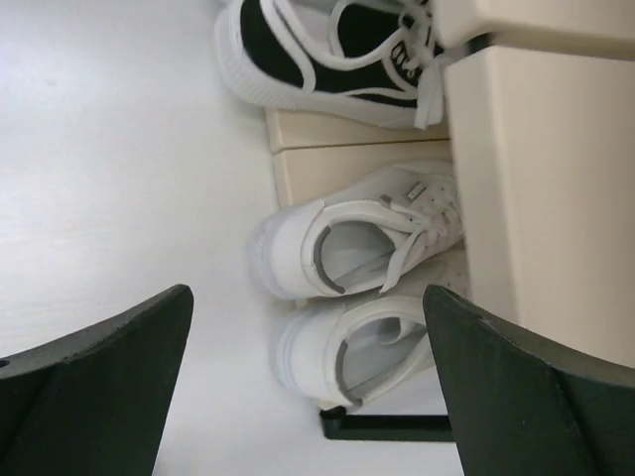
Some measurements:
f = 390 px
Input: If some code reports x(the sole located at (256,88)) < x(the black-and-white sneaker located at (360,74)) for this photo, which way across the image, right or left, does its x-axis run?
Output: Right.
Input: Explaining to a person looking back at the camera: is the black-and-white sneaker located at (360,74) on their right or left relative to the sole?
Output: Left.
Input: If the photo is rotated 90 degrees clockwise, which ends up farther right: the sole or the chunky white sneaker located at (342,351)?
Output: The sole.
